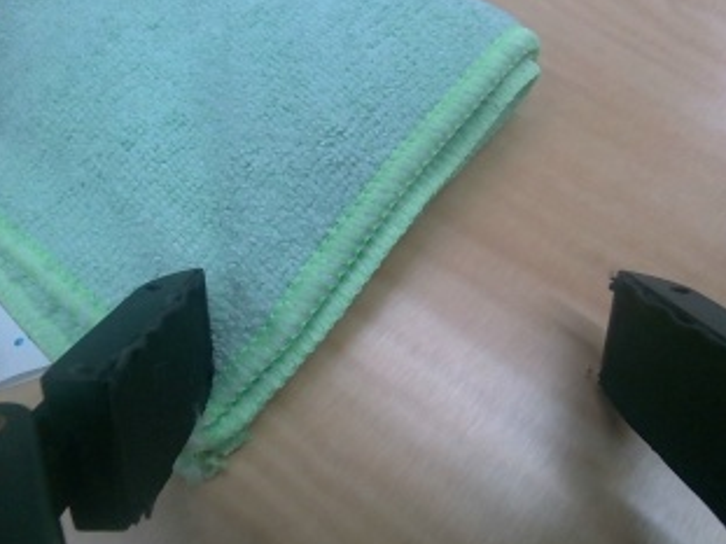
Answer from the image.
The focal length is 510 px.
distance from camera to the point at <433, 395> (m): 0.101
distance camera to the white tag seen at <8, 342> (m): 0.107
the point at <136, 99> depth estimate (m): 0.107
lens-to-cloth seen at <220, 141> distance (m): 0.101
